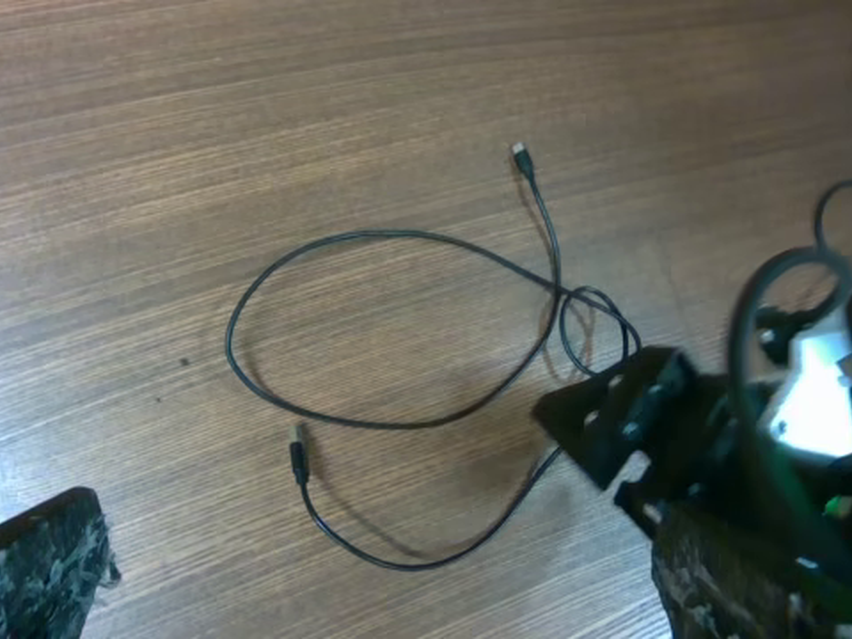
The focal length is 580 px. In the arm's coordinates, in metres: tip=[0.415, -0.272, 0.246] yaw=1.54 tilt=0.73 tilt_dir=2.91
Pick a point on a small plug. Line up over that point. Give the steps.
Small plug: at (299, 449)
Going straight down, the gripper lands at: (309, 484)
Error right in the image ≈ -0.007 m
Error up in the image ≈ 0.020 m
Image right, in the arm's axes = (cos(yaw), sin(yaw)) = (cos(1.54), sin(1.54)) = (0.031, 1.000)
Image up, in the arm's axes = (-sin(yaw), cos(yaw)) = (-1.000, 0.031)
Move = error right × image right + error up × image up = -0.007 × (0.031, 1.000) + 0.020 × (-1.000, 0.031) = (-0.020, -0.006) m
Target = tip + move = (0.415, -0.272) + (-0.020, -0.006) = (0.395, -0.278) m
Distance to move = √((-0.020)² + (-0.006)²) = 0.021 m
Lined up already (within 0.02 m)? 0.021 ≥ 0.02, so no
